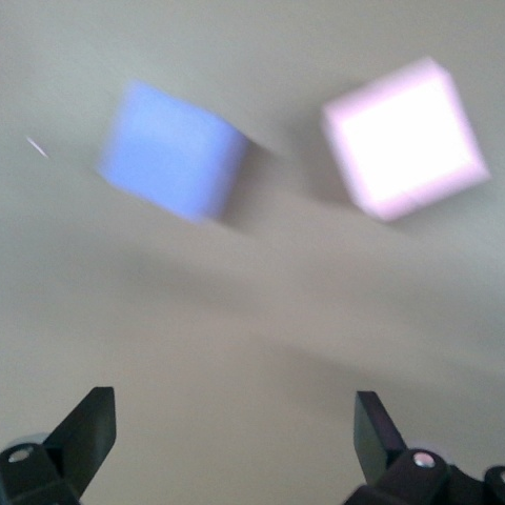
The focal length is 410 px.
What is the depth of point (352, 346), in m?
0.296
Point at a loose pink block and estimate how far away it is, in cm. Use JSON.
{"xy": [402, 138], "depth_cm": 21.0}
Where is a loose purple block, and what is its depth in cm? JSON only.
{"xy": [173, 154], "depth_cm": 23.2}
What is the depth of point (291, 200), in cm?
28.7
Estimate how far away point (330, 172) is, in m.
0.281
